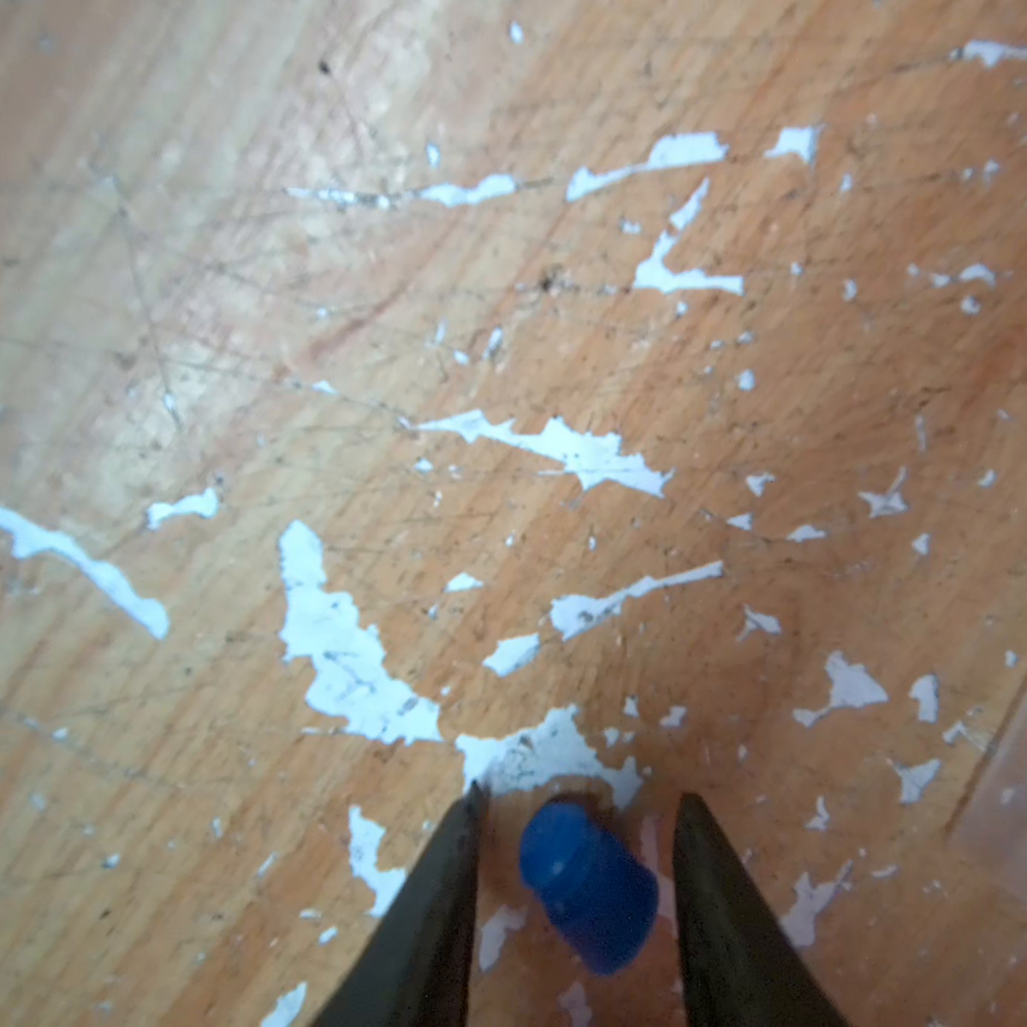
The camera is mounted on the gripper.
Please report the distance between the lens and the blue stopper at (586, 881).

It's 8.7 cm away.

